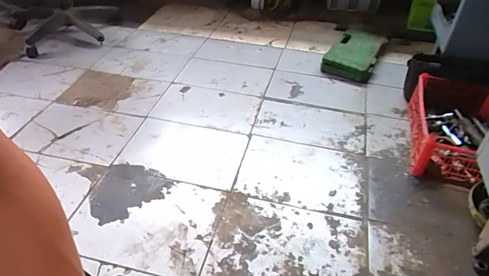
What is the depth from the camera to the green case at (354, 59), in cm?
164.2
